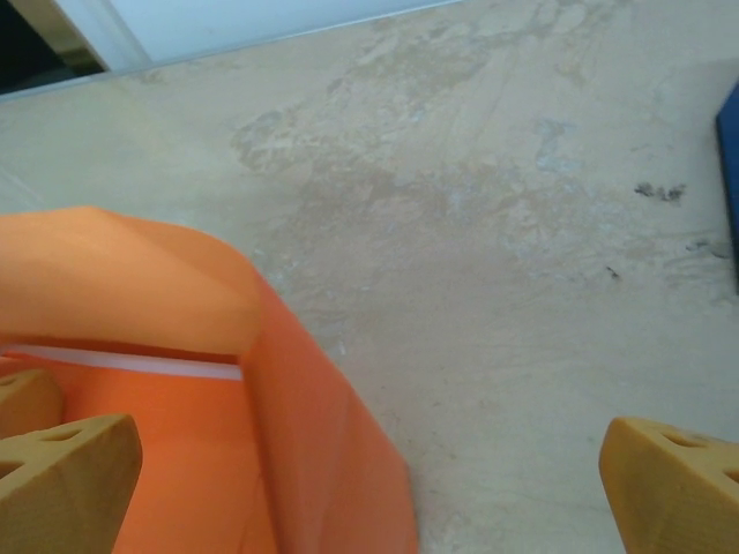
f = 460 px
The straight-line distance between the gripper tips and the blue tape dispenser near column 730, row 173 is 33 centimetres.
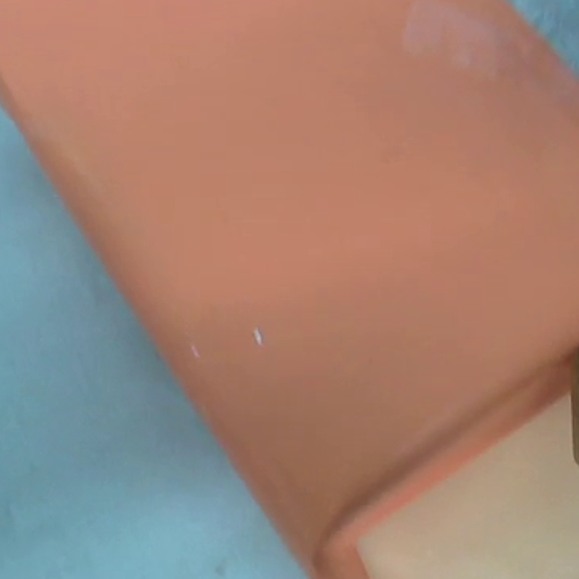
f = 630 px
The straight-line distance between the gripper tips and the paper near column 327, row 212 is 10 centimetres.
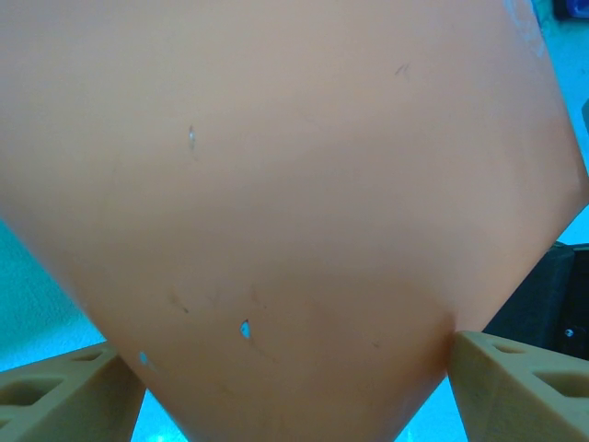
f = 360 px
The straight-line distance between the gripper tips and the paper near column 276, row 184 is 4 centimetres.
